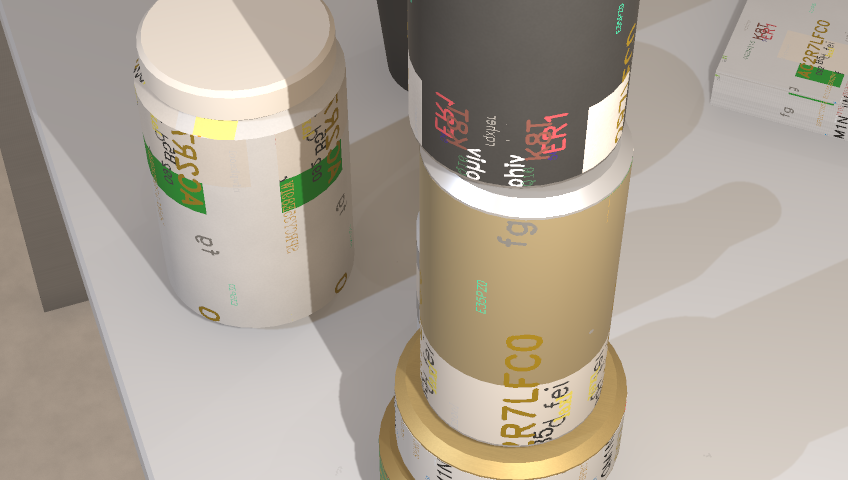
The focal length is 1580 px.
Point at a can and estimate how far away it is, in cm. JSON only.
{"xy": [518, 298], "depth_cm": 49.0}
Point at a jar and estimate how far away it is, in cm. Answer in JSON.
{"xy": [248, 155], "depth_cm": 60.0}
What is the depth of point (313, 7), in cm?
61.7
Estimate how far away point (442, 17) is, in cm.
42.7
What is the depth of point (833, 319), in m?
0.685
